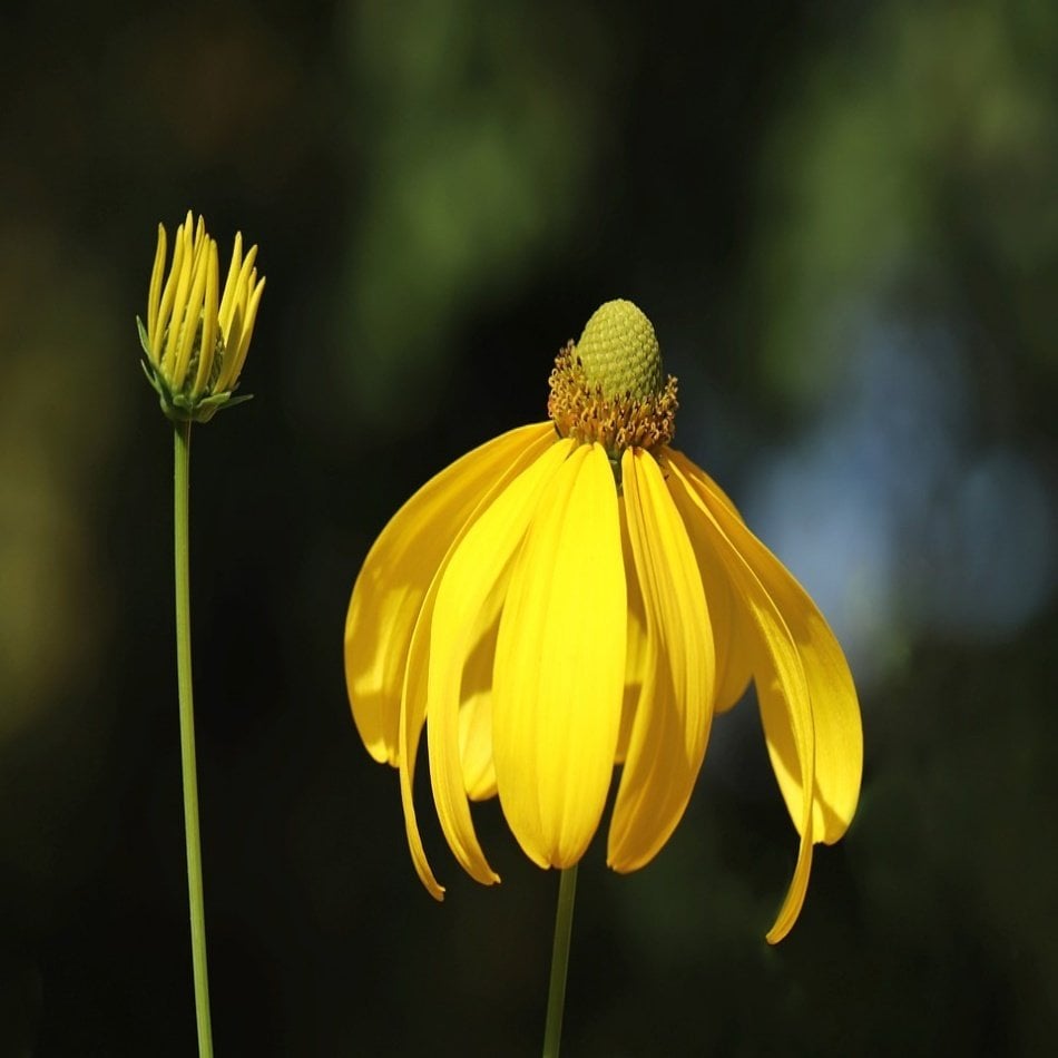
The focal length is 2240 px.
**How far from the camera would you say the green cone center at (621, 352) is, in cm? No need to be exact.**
23 cm

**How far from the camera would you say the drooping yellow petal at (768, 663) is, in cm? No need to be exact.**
23 cm

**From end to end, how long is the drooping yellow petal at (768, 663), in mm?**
50 mm

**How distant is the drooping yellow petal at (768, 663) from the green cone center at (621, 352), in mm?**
36 mm

